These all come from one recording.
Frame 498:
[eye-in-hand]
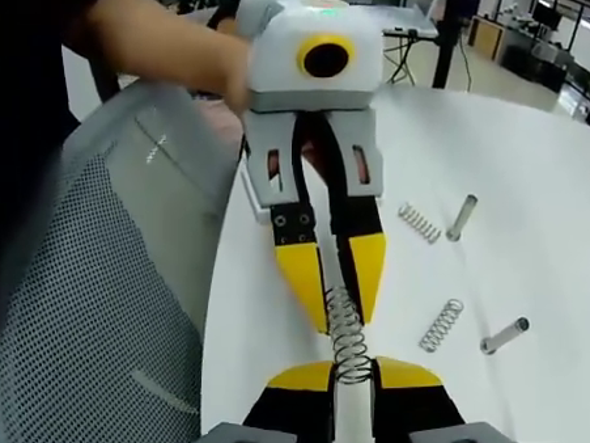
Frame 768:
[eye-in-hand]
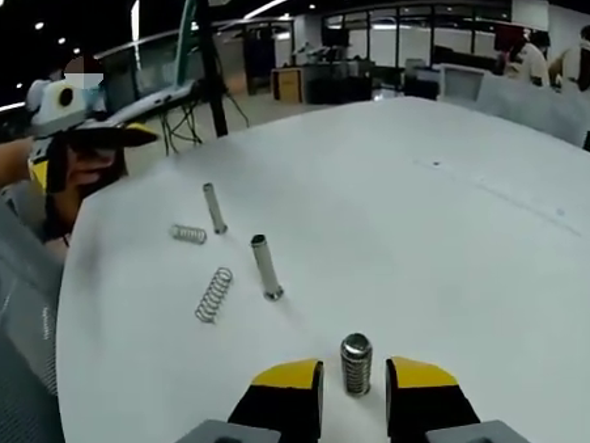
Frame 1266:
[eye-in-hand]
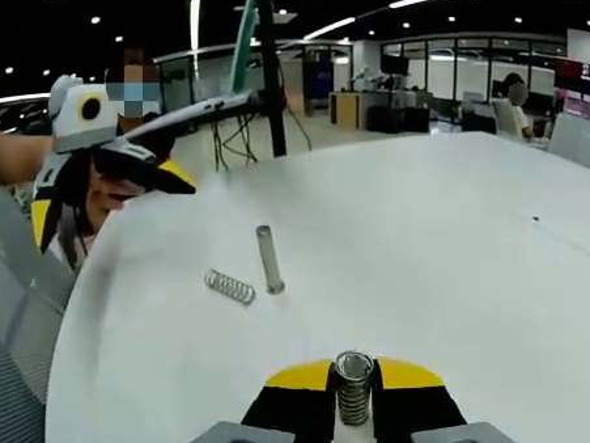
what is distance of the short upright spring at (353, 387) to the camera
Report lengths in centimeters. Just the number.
9.8
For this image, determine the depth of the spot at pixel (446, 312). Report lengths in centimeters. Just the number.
17.5
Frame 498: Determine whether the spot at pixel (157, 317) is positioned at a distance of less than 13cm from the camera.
No.
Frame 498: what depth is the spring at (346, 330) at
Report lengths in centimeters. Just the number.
12.9
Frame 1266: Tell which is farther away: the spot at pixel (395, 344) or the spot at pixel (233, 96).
spot at pixel (233, 96)
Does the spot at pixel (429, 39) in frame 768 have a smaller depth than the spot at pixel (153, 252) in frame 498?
No.
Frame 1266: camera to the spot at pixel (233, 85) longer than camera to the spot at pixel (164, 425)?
Yes.
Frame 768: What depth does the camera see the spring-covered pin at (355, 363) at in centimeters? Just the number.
12.0
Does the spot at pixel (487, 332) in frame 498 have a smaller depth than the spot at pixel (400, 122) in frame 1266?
Yes.
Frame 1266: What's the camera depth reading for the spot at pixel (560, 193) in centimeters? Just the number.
33.4
